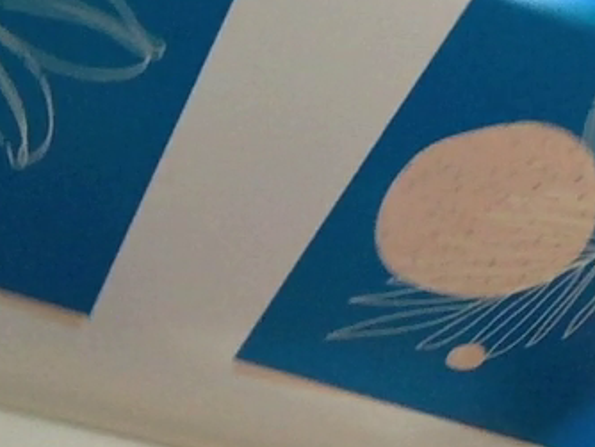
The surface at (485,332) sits 23.4 inches from the camera.
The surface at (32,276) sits 21.6 inches from the camera.
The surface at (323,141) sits 18.7 inches from the camera.
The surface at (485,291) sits 22.2 inches from the camera.
